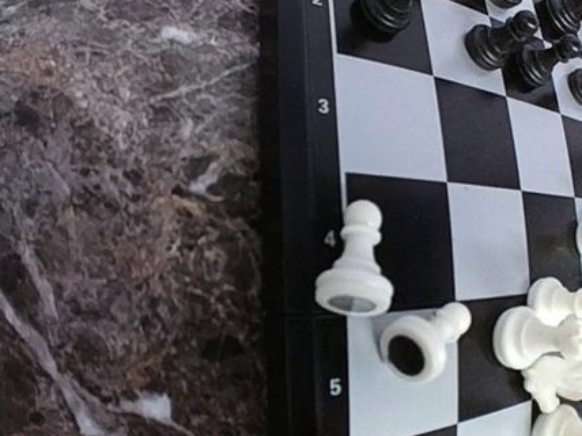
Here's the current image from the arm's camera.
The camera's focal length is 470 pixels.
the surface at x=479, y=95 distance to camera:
13.1 centimetres
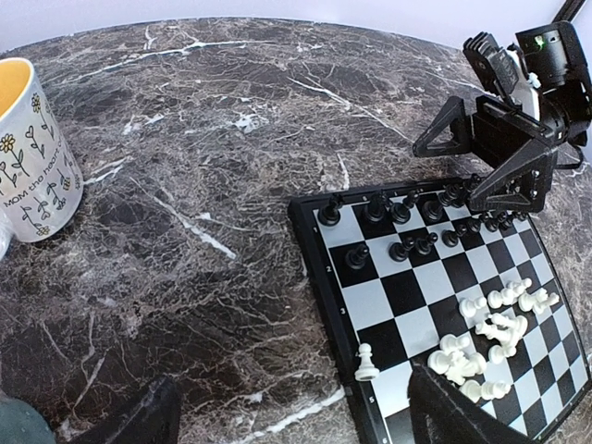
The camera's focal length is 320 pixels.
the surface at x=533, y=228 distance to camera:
29.0 centimetres
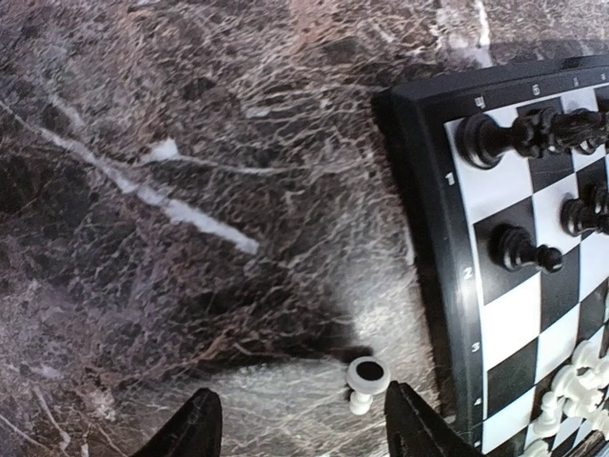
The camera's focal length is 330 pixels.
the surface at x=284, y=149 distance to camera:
9.7 centimetres
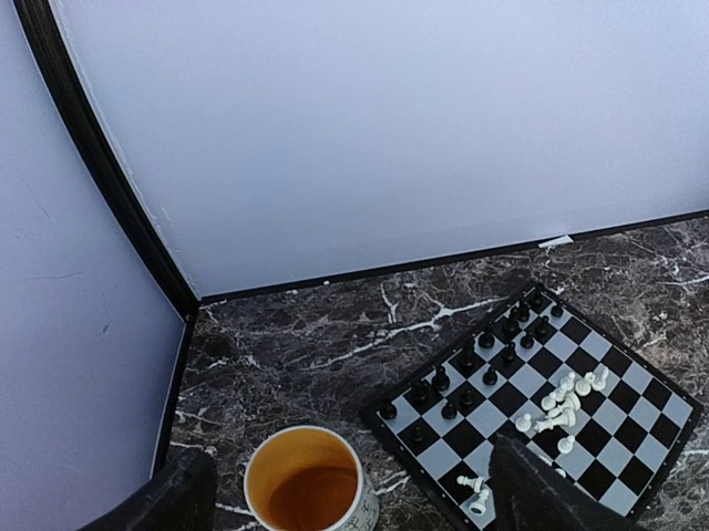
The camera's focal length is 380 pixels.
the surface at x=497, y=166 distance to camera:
46.8 centimetres
